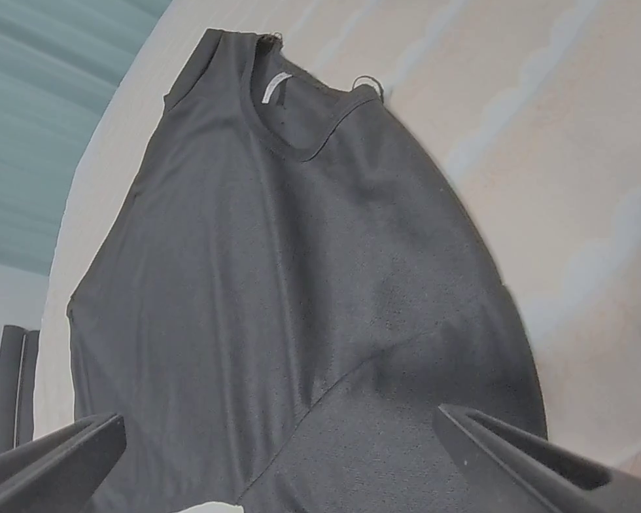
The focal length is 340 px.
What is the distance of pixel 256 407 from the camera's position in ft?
0.625

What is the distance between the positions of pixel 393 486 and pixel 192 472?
16.6 centimetres

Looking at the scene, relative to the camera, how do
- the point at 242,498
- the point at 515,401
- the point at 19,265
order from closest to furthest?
the point at 515,401 → the point at 242,498 → the point at 19,265

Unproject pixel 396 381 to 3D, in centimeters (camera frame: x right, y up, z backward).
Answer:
(3.3, -5.3, -14.1)

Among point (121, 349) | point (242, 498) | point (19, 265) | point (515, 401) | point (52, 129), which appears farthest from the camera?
point (19, 265)

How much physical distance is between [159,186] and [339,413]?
1.154 feet

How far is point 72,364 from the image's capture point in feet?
1.581

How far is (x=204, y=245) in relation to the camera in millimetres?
277

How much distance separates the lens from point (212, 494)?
20.1cm

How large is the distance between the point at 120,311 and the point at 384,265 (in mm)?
356

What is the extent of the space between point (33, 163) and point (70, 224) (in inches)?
39.87

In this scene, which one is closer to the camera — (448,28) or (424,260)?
(424,260)

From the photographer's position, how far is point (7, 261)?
1821 millimetres

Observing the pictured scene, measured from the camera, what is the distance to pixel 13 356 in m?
1.598

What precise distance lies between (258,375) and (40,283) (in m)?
2.733

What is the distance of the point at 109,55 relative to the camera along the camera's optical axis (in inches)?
48.87

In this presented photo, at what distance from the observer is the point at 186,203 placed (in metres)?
0.321

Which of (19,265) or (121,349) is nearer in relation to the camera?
(121,349)

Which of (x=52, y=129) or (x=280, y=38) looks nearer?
(x=280, y=38)

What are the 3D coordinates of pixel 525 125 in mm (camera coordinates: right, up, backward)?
(95, 58, -138)

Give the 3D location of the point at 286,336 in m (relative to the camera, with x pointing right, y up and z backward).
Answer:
(-0.018, -0.044, -0.185)

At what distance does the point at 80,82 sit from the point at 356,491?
6.173 feet

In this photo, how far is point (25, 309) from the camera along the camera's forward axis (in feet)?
5.998
